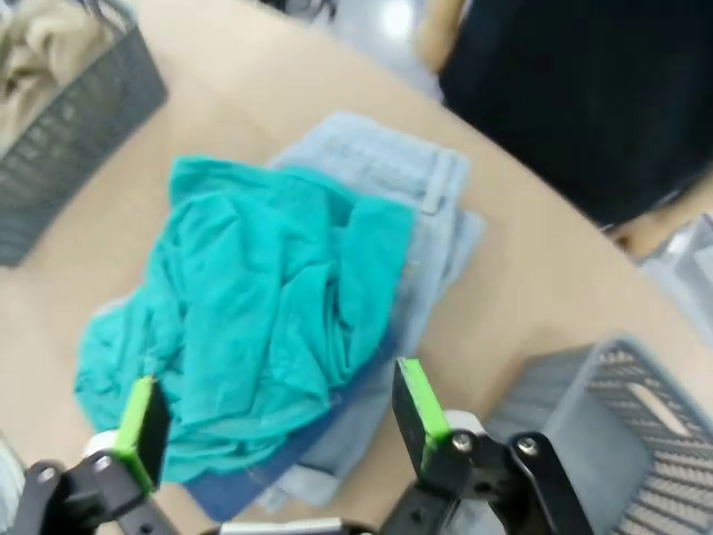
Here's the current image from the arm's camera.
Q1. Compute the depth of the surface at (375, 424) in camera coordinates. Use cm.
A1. Around 30.6 cm

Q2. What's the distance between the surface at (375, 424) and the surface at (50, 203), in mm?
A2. Around 387 mm

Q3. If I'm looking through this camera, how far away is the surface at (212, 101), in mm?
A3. Around 381 mm

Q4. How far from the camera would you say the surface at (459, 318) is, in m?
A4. Around 0.339 m

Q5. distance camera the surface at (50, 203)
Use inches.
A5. Around 13.0 in

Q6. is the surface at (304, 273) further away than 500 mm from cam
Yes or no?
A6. No

